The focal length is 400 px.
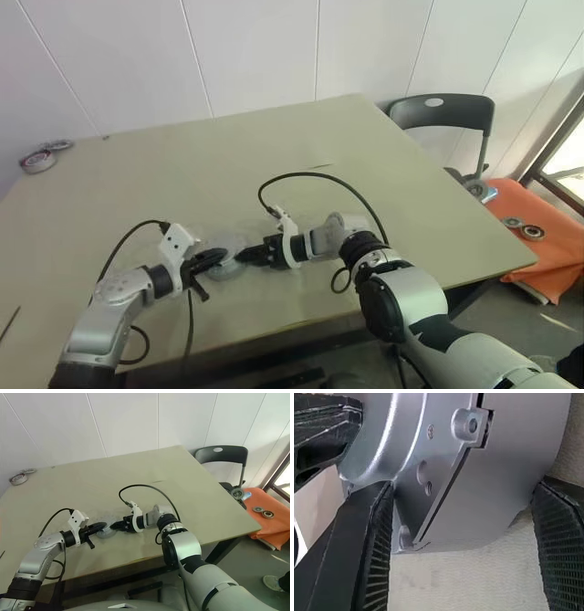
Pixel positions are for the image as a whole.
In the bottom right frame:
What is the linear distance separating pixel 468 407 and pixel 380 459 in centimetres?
3.2

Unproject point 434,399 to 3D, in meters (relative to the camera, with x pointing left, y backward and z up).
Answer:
(0.001, -0.091, 0.024)

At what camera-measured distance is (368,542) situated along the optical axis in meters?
0.070

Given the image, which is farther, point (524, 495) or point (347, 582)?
point (524, 495)

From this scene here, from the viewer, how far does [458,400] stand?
8.2cm

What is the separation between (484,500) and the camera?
0.095m

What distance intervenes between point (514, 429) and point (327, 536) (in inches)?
1.72

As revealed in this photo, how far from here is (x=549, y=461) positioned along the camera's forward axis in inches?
3.73

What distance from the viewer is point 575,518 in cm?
7.4

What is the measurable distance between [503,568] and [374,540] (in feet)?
0.186

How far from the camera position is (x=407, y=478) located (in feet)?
0.329

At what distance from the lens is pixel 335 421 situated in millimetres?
106

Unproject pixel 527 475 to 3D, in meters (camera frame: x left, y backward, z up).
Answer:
(-0.021, -0.095, 0.006)

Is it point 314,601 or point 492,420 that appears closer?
point 314,601

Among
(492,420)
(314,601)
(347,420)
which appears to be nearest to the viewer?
(314,601)

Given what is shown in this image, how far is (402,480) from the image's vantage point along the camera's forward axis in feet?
0.336
